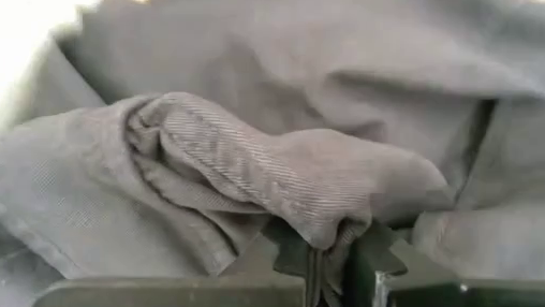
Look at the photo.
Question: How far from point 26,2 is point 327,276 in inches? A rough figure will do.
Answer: 9 in

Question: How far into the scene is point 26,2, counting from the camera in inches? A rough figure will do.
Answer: 8 in

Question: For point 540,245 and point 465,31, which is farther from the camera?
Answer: Point 465,31

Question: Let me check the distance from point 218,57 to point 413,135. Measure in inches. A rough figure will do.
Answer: 4 in

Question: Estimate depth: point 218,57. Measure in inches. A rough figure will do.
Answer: 7 in

